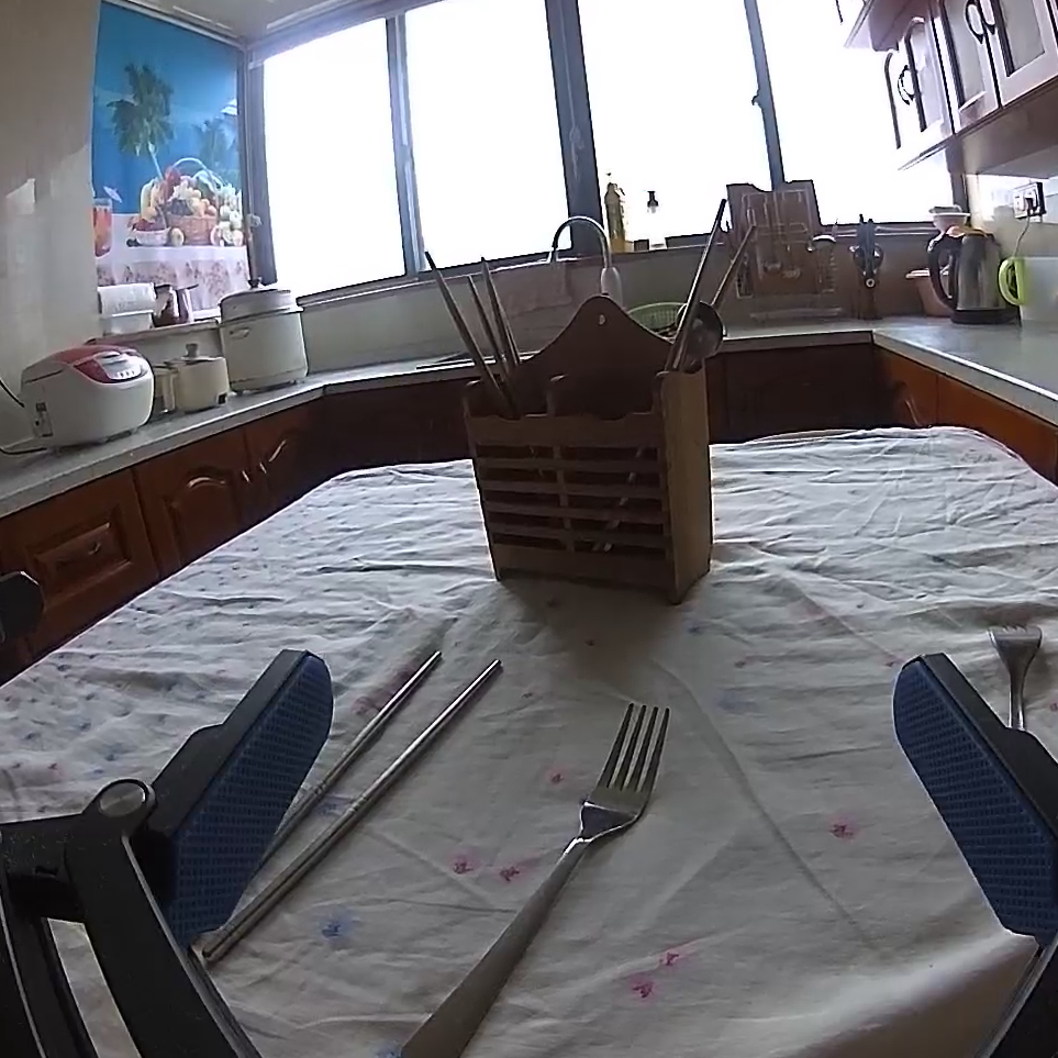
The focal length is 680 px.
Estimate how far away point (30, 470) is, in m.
0.949
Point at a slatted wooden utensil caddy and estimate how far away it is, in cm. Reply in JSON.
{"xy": [591, 485], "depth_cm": 41.1}
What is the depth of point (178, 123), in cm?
185.5
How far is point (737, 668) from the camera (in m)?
0.320
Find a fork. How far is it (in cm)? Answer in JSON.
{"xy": [615, 802], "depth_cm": 23.6}
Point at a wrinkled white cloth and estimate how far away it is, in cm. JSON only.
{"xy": [787, 951], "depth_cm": 15.5}
